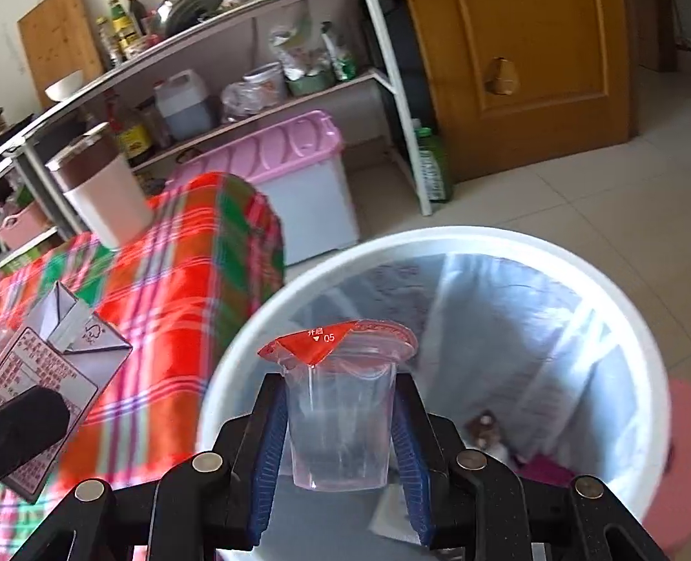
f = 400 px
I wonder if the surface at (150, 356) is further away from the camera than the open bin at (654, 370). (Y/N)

Y

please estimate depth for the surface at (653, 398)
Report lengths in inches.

5.2 inches

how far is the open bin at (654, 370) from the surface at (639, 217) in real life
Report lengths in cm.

106.1 centimeters

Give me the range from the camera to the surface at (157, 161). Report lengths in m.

1.211 meters

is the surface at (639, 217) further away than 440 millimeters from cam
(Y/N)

Y

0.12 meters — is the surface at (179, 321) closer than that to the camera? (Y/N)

N

